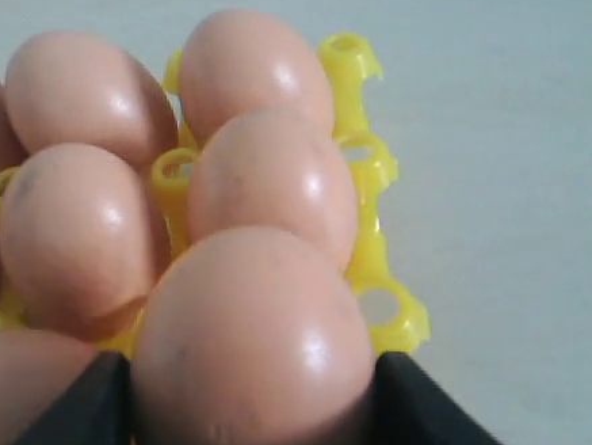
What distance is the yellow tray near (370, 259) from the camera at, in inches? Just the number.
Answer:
6.5
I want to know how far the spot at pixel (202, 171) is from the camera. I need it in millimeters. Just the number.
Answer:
149
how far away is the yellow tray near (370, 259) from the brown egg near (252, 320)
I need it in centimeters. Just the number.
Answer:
7.0
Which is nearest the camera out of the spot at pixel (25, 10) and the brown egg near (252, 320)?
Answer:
brown egg near (252, 320)
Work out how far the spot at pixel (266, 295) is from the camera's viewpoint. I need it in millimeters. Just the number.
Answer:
101
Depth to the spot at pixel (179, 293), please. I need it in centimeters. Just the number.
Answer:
10.4
